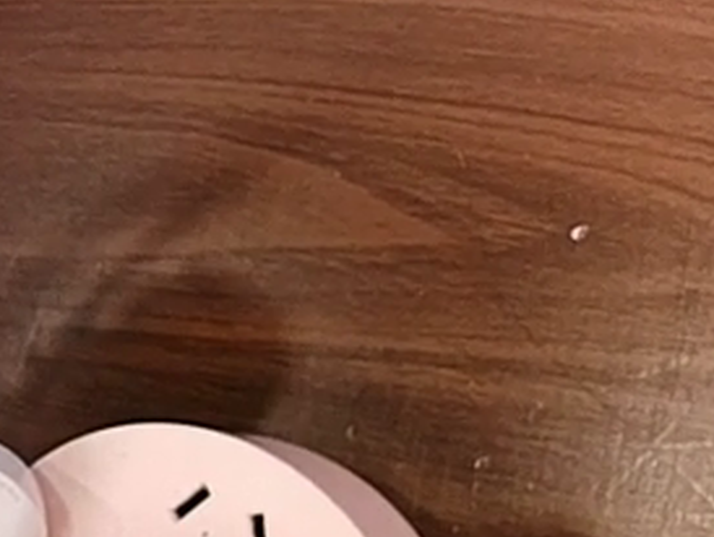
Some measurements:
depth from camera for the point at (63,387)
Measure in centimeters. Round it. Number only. 19
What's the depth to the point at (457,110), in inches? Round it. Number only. 7
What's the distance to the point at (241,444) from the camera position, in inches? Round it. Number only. 6
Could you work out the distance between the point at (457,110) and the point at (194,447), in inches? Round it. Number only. 4
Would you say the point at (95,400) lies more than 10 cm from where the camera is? yep
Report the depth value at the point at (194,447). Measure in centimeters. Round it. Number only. 14
